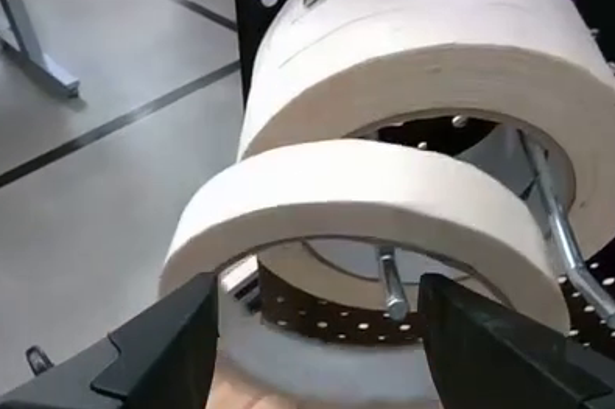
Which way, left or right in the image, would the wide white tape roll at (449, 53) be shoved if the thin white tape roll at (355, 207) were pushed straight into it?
right
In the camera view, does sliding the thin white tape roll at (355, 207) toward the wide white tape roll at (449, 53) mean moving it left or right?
right
